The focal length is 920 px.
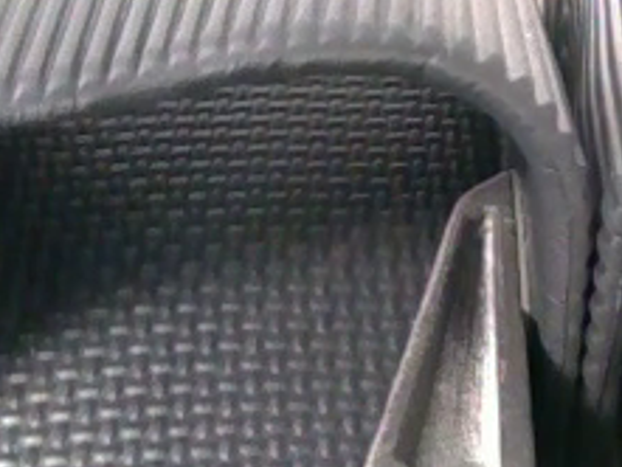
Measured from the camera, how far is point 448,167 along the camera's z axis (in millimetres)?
169

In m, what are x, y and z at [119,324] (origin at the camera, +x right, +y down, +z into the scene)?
(-0.031, 0.015, 0.163)

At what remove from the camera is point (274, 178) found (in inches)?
6.84

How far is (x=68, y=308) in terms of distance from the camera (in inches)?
6.54

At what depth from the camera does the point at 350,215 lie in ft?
0.554

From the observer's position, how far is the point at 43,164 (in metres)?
0.184

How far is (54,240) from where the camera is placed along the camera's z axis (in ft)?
0.575

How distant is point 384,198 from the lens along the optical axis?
0.553 feet

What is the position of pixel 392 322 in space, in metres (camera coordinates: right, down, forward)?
(0.014, 0.015, 0.157)

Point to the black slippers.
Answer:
(223, 60)

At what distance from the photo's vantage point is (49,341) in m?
0.147

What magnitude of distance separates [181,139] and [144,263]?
26mm
